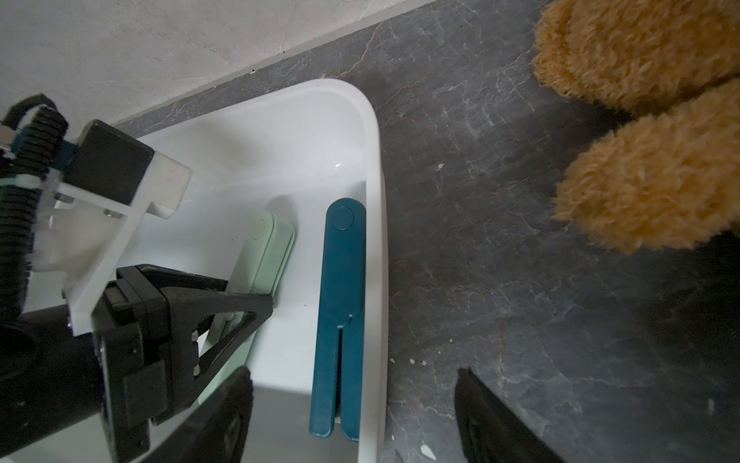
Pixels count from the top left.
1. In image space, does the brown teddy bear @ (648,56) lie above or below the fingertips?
above
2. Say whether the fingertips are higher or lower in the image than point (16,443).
higher
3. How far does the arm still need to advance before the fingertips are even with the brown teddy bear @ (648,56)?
8.1 cm
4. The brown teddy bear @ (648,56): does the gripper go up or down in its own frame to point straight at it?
up
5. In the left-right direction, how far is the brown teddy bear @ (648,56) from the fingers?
13.6 cm to the right
